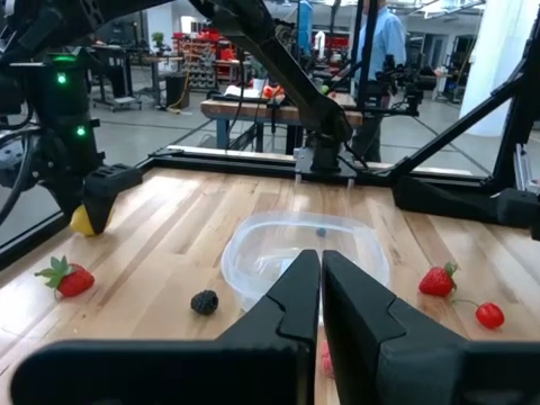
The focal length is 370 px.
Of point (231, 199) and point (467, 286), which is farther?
point (231, 199)

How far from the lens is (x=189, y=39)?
4506mm

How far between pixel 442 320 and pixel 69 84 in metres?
0.468

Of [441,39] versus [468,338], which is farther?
[441,39]

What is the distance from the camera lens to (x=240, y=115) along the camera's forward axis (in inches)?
60.82

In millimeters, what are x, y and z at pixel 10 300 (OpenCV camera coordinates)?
(-251, 95, 365)

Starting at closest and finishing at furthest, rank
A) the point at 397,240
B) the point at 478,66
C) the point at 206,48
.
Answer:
1. the point at 397,240
2. the point at 478,66
3. the point at 206,48

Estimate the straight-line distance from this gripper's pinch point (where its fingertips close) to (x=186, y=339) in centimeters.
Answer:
26.3

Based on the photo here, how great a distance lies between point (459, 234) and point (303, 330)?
1.890 feet

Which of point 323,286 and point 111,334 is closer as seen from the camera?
point 323,286

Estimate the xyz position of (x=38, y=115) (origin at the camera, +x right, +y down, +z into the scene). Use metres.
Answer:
(-0.248, -0.094, 0.405)

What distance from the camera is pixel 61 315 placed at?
0.350 metres

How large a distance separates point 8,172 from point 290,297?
0.440 meters

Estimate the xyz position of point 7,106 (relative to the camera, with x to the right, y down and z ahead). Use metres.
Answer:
(-0.264, -0.097, 0.381)

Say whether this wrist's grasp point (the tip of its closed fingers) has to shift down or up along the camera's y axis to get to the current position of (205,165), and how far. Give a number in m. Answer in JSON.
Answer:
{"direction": "up", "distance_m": 0.097}

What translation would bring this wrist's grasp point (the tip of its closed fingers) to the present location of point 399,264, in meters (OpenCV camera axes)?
(0.154, 0.062, 0.359)

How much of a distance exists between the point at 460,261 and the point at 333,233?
0.177 m

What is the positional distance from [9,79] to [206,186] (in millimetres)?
353

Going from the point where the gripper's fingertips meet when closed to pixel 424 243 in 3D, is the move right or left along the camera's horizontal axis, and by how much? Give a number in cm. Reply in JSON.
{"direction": "right", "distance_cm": 21.2}

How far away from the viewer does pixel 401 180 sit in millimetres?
679

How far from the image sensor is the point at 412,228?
56.6 centimetres

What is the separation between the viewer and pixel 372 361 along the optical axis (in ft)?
0.199

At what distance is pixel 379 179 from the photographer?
74.5cm

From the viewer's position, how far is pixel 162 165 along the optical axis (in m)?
0.782

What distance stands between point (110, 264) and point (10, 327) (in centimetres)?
11.1

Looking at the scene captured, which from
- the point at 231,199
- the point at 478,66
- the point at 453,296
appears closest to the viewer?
the point at 453,296

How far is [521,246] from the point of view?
52.2cm
